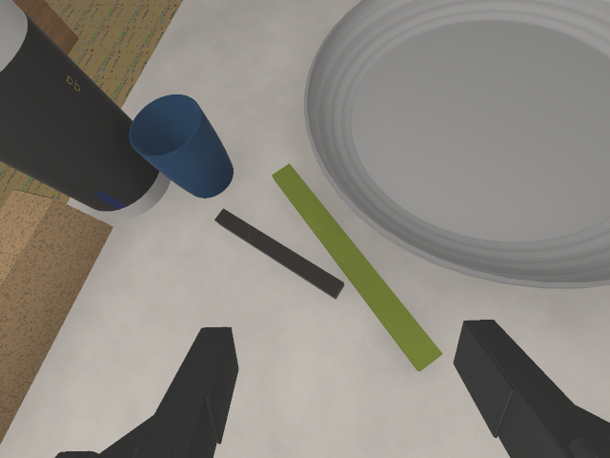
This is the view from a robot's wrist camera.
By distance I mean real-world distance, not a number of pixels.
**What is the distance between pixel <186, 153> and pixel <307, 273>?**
around 4.1 in

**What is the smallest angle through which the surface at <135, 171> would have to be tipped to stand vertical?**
around 0°

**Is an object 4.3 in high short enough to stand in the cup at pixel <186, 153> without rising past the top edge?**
no

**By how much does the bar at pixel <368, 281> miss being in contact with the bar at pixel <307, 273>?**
around 0.2 in

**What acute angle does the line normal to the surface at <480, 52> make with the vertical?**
around 0°

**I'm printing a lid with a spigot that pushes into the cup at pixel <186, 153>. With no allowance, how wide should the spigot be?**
around 1.8 in

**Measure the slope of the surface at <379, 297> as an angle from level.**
around 0°

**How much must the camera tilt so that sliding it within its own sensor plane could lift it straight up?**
around 67°

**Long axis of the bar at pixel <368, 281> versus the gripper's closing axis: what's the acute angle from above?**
around 58°

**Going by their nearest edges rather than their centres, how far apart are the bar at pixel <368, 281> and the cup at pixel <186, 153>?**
around 1.3 in

